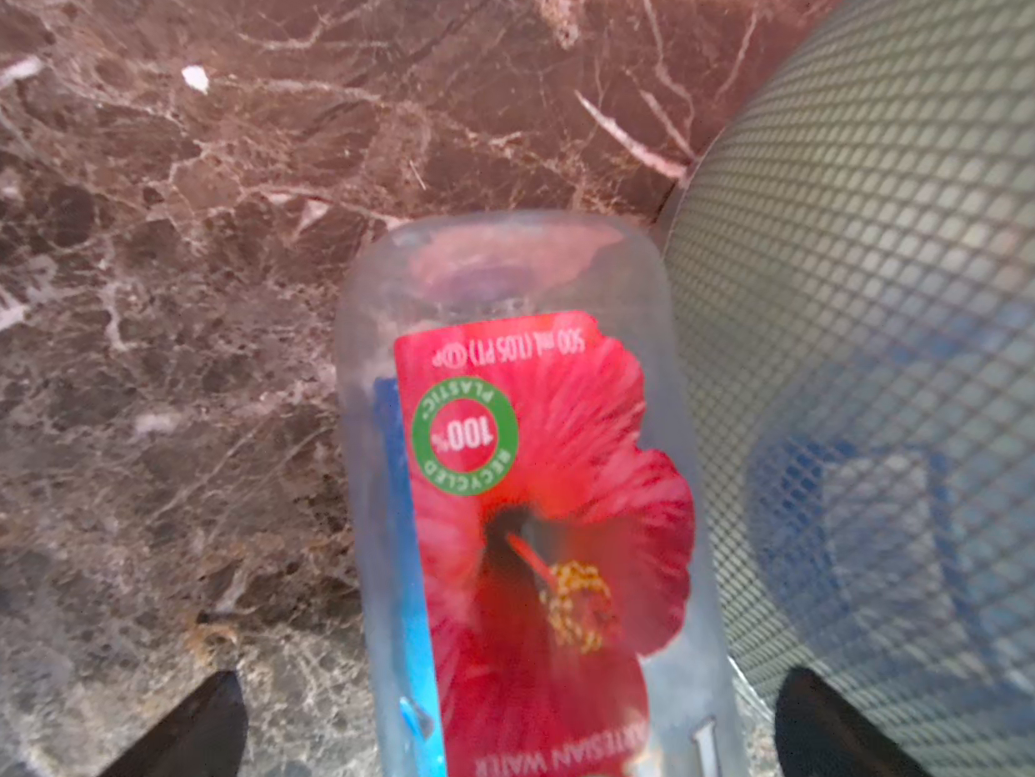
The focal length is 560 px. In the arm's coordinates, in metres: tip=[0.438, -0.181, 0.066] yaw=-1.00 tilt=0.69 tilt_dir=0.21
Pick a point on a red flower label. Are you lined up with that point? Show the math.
Red flower label: pixel (552, 512)
Where the gripper would land if it went straight down: (501, 703)
Offset right in the image: about 0.003 m
Offset up in the image: about 0.030 m
Image right, in the arm's axes = (cos(yaw), sin(yaw)) = (cos(-1.00), sin(-1.00)) = (0.540, -0.841)
Image up, in the arm's axes = (-sin(yaw), cos(yaw)) = (0.841, 0.540)
Move = offset right * image right + offset up * image up = 0.003 * (0.540, -0.841) + 0.030 * (0.841, 0.540) = (0.027, 0.014) m
Goal = tip + move = (0.438, -0.181) + (0.027, 0.014) = (0.465, -0.167) m
Length of the move = sqrt(0.027^2 + 0.014^2) = 0.030 m
Lined up (within 0.02 m)? 0.030 >= 0.02, so no
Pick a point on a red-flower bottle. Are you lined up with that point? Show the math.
Red-flower bottle: pixel (552, 675)
Where the gripper would land if it went straight down: (501, 703)
Offset right in the image: about 0.003 m
Offset up in the image: about 0.008 m
Image right, in the arm's axes = (cos(yaw), sin(yaw)) = (cos(-1.00), sin(-1.00)) = (0.540, -0.841)
Image up, in the arm's axes = (-sin(yaw), cos(yaw)) = (0.841, 0.540)
Move = offset right * image right + offset up * image up = 0.003 * (0.540, -0.841) + 0.008 * (0.841, 0.540) = (0.008, 0.002) m
Goal = tip + move = (0.438, -0.181) + (0.008, 0.002) = (0.446, -0.179) m
Length of the move = sqrt(0.008^2 + 0.002^2) = 0.008 m
Lined up (within 0.02 m)? 0.008 < 0.02, so yes
